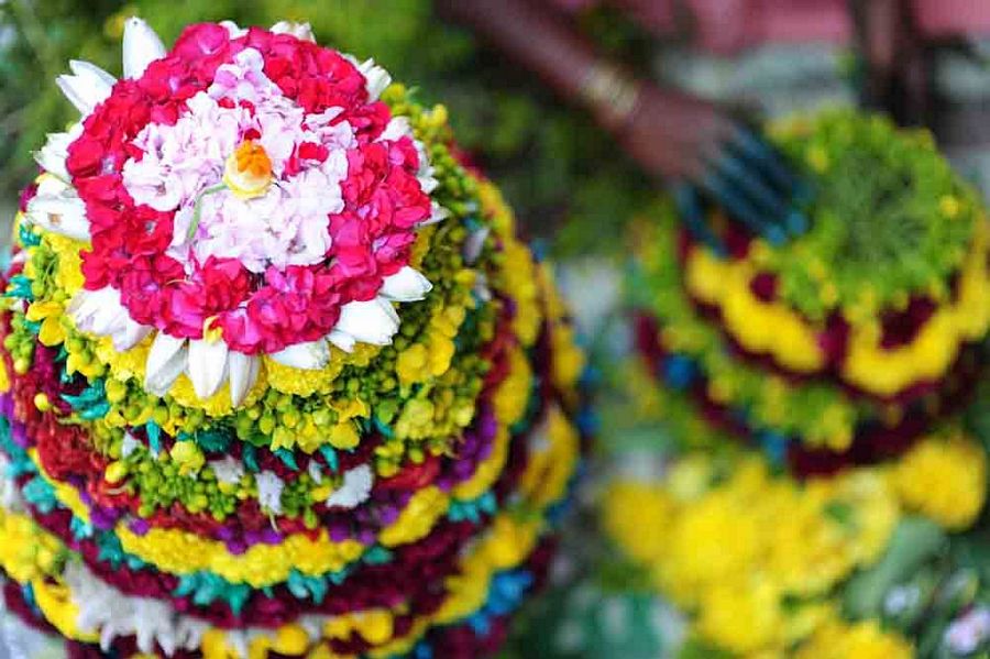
The direct distance between the gold bangle at (609, 94) and the pink and white rosette center at (235, 204) works out to 0.60 m.
For the pink and white rosette center at (235, 204) versus the green leaf at (893, 567), closer to the camera is the pink and white rosette center.
Looking through the camera, the gold bangle at (609, 94) is about 1.52 m away.
Relative to the camera, the spot at (734, 207) sits at a depth of 1.42 m.
The actual distance between the green leaf at (893, 567) and the spot at (932, 37) is close to 0.53 m.
A string stretched from the spot at (734, 207) to the spot at (198, 331) would measure 0.58 m.
Taking the spot at (198, 331) as the reference, the spot at (932, 37) is farther away by 0.68 m.
